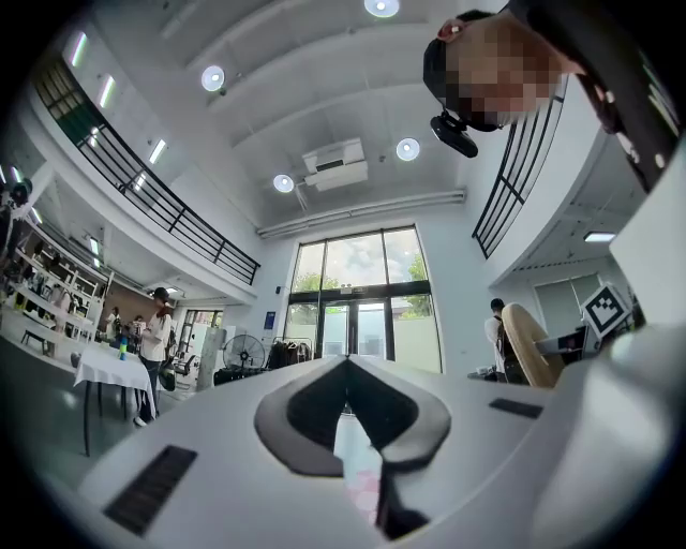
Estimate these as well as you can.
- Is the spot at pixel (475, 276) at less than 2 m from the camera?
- No
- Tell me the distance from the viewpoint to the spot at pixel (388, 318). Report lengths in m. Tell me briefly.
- Roughly 3.26 m from the viewpoint.
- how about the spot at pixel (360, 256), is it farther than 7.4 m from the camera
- No
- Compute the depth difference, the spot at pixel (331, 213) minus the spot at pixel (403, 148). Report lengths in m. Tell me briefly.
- It's 1.43 m deeper.
